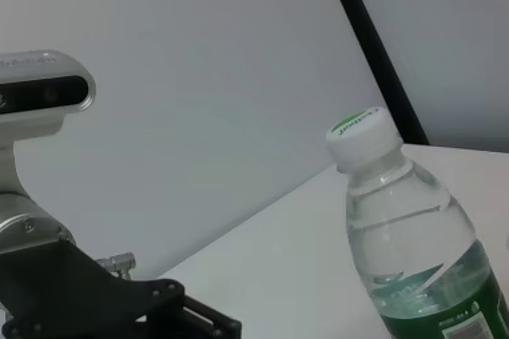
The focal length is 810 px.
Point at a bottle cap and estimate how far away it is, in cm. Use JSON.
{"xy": [365, 136], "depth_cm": 37.4}
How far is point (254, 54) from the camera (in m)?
0.854
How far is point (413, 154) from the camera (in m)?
0.813
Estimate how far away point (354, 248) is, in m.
0.407
